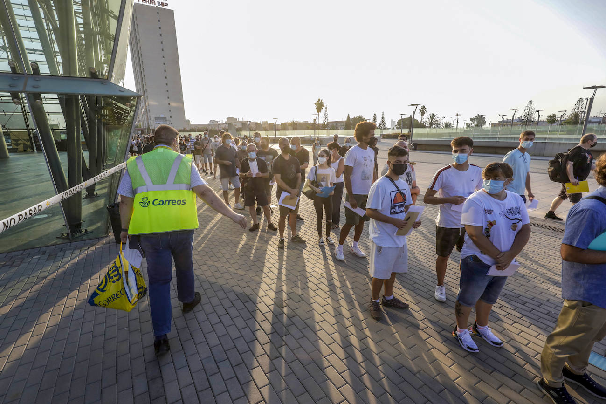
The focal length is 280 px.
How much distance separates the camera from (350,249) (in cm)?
548

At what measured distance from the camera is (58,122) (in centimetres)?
556

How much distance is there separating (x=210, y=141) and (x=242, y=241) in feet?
32.8

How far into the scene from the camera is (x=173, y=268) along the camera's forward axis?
15.8 feet

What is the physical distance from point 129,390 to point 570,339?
3.75 meters

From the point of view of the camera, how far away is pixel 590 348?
2382 millimetres

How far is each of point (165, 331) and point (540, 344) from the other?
405 cm

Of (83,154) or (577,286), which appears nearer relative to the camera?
(577,286)

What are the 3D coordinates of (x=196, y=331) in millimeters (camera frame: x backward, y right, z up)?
(-3208, -1255, -1527)

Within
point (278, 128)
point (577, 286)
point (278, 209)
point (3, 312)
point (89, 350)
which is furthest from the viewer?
point (278, 128)

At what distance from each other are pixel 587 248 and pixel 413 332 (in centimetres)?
182

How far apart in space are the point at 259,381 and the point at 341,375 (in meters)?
0.78

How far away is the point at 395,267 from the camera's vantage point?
11.0ft

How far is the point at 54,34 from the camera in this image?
5.39 metres

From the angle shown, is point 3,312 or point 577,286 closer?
point 577,286

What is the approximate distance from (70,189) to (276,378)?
5.09 meters

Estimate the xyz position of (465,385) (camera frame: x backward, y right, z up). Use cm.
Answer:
(-253, 148, -167)

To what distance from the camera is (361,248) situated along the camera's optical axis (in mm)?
5571

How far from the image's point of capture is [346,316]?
348cm

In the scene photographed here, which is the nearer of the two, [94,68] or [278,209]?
[94,68]

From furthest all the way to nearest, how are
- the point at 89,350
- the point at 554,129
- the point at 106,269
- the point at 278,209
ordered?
the point at 554,129 → the point at 278,209 → the point at 106,269 → the point at 89,350

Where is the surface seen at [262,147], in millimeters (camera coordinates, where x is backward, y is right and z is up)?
(-7396, -1108, 1462)

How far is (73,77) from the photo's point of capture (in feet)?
17.7
